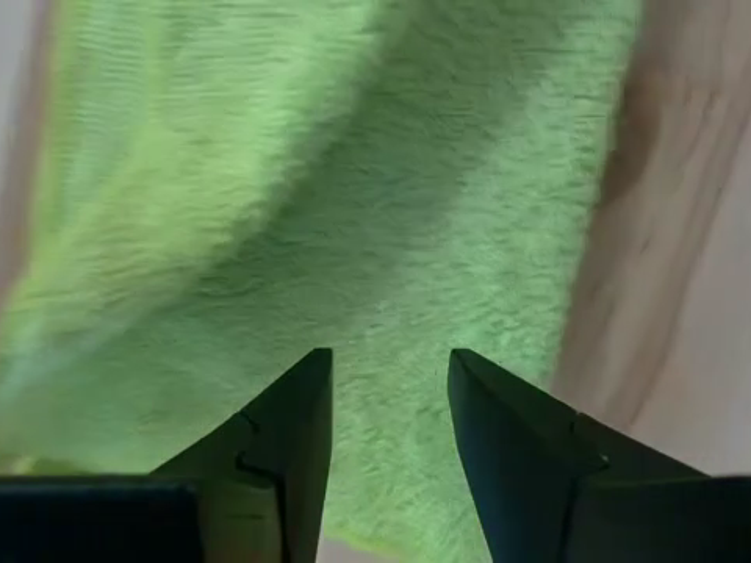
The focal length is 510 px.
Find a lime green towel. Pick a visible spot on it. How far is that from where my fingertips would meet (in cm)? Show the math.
Where the fingertips would meet: pixel (399, 374), depth ~ 11.0 cm
Lime green towel: pixel (323, 157), depth ~ 13.0 cm
Ahead = object depth - fingertip depth = 13.0 - 11.0 = 2.0 cm
Right of the fingertips ~ -1.8 cm
Down from the fingertips ~ -5.2 cm
Total distance = sqrt(ahead**2 + right**2 + down**2) = sqrt(2.0**2 + (-1.8)**2 + (-5.2)**2) = 5.9 cm
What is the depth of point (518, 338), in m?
0.135
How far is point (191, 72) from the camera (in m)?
0.129
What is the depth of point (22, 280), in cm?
13.8
